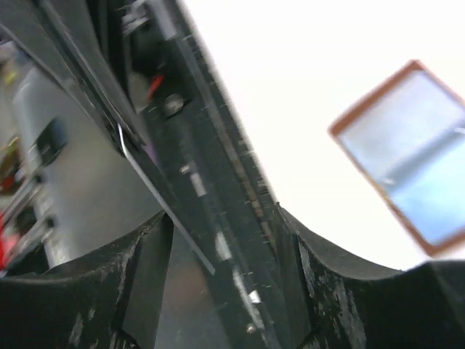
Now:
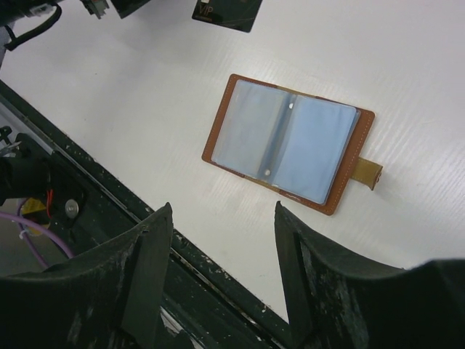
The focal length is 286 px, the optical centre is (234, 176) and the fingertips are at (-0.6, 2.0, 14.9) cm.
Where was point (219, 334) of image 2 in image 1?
[260, 280]
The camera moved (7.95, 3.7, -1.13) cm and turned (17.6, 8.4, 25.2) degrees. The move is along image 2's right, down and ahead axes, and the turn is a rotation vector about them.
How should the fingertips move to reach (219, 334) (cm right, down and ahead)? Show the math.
In image 1: (260, 280)
Lens distortion: small
With the camera's turn undone = (260, 280) rotated by (-17.6, -8.4, -25.2) degrees = (289, 374)
Shift in x = 289 - 219 = 70 px
Pixels from centre = 289 - 234 = 55 px
Depth = (focal length * move right - pixels from centre * move ahead) / shift = (286 * 7.95 - 55 * (-1.13)) / 70 = (2273.7 - (-62.15)) / 70 = 2335.85 / 70 = 33.4 cm
Right of the camera: about -1.7 cm
Down from the camera: about 18.8 cm
Offset = (right, down, depth) - fingertips = (-1.7, 18.8, 33.4) - (-0.6, 2.0, 14.9) = (-1.1, 16.8, 18.5) cm
Would closing now pinch that exact spot? no
